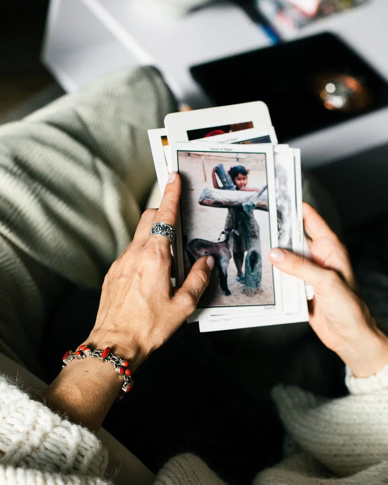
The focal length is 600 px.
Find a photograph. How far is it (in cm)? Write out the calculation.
Location: (228, 223)
Endpoints: (215, 152), (242, 305)
Size in pixels = √((242 − 215)² + (305 − 152)²) = 155 px
True size ≈ 13.7 cm
Depth = focal length × true size / size in pixels = 600 × 13.7 / 155 = 53.0 cm
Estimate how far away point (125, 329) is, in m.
0.471
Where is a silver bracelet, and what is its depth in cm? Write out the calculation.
Location: (104, 358)
Endpoints: (68, 350), (133, 380)
Size in pixels = √((133 − 68)² + (380 − 350)²) = 72 px
True size ≈ 5.4 cm
Depth = focal length × true size / size in pixels = 600 × 5.4 / 72 = 45.0 cm
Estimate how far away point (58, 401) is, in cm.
42.7
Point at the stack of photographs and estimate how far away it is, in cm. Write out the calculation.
Location: (235, 212)
Endpoints: (212, 109), (261, 324)
Size in pixels = √((261 − 212)² + (324 − 109)²) = 221 px
True size ≈ 19.6 cm
Depth = focal length × true size / size in pixels = 600 × 19.6 / 221 = 53.2 cm
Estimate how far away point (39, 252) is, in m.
0.534
